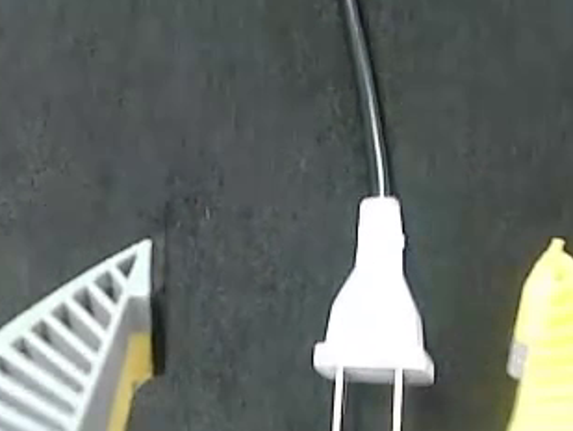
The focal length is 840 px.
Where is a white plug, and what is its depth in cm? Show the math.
Position in the image: (375, 342)
Edge pixels: (324, 336), (419, 316)
Size in pixels = sqrt((419 - 324)^2 + (336 - 316)^2) = 97 px
Physical size ≈ 2.1 cm
Depth = focal length * physical size / size in pixels = 840 * 2.1 / 97 = 18.2 cm
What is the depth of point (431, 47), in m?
0.211
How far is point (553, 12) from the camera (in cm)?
21.1
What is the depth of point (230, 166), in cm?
20.6
